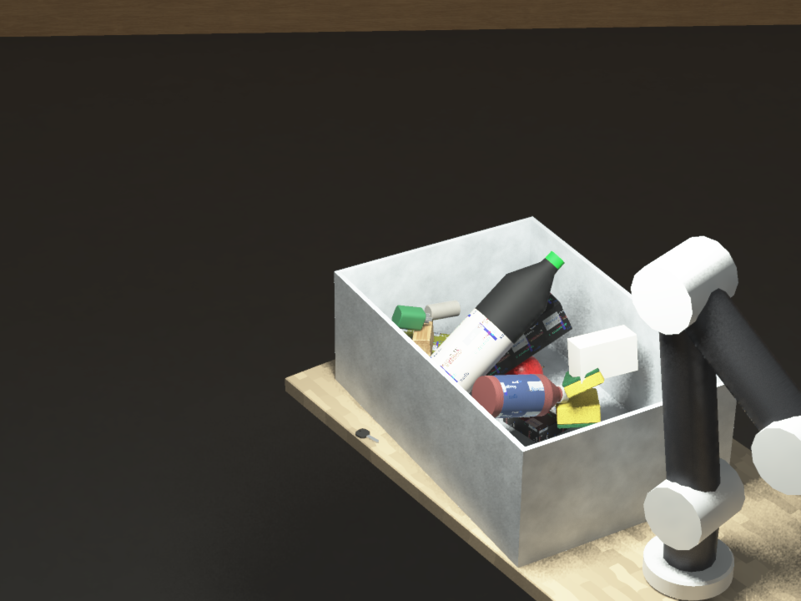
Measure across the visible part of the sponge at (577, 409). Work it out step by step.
True span ≈ 7.3 cm
Opposite edges: (556, 413), (599, 405)
Apparent span = √((599 - 556)² + (413 - 405)²) = 44 px
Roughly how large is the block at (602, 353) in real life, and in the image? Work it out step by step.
True span ≈ 11.4 cm
Opposite edges: (569, 362), (636, 346)
Apparent span = √((636 - 569)² + (362 - 346)²) = 69 px
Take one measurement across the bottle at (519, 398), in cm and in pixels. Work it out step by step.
True span ≈ 6.8 cm
Opposite edges: (519, 375), (520, 417)
Apparent span = √((520 - 519)² + (417 - 375)²) = 42 px
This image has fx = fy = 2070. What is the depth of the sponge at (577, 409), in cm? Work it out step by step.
Distance = focal length · true span / apparent span = 2070 · 7.3 / 44 = 343.4 cm
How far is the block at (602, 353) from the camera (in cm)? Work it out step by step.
Distance = focal length · true span / apparent span = 2070 · 11.4 / 69 = 342.0 cm
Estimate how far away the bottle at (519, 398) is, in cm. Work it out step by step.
Distance = focal length · true span / apparent span = 2070 · 6.8 / 42 = 335.1 cm
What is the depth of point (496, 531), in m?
3.220
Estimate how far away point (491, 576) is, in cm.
442.3
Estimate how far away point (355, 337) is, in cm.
350.9
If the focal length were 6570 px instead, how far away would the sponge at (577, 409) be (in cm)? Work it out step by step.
Distance = focal length · true span / apparent span = 6570 · 7.3 / 44 = 1090.0 cm
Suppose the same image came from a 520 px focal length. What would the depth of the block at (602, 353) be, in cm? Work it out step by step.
Distance = focal length · true span / apparent span = 520 · 11.4 / 69 = 85.9 cm
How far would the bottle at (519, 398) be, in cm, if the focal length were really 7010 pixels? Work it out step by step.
Distance = focal length · true span / apparent span = 7010 · 6.8 / 42 = 1135.0 cm
